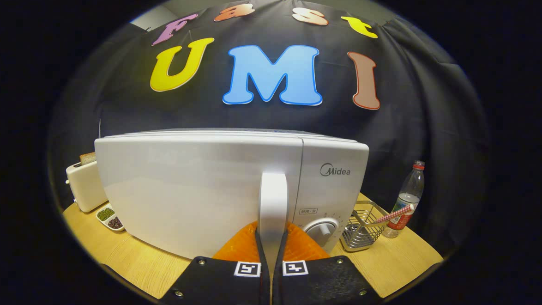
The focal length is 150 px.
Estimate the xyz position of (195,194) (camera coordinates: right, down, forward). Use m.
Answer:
(-0.068, 0.043, 0.119)

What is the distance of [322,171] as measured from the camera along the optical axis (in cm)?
11.9

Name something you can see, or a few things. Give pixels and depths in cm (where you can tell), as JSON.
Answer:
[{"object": "white microwave", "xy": [193, 188], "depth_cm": 11.8}, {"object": "round dial", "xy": [323, 229], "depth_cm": 12.0}, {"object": "striped straw", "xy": [394, 214], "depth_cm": 17.0}, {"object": "wire basket", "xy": [361, 229]}, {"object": "plastic bottle", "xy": [407, 198]}, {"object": "white toaster", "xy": [84, 186]}]

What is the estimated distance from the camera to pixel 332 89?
0.449 metres

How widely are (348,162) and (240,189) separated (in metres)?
0.096

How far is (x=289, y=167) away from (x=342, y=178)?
51 millimetres

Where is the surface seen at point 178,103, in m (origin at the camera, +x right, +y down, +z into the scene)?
(-0.337, -0.213, 0.457)

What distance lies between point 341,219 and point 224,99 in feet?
1.626

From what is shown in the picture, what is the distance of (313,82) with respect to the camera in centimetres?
44.8

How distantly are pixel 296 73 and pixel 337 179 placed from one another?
18.43 inches

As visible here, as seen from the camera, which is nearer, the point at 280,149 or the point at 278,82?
the point at 280,149

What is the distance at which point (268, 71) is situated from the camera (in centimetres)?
44.8

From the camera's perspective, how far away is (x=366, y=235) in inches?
8.32

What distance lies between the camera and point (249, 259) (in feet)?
0.230

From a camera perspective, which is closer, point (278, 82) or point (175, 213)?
point (175, 213)

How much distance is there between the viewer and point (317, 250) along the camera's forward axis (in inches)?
3.06

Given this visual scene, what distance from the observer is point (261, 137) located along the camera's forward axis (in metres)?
0.116

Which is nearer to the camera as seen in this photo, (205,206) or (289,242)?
(289,242)
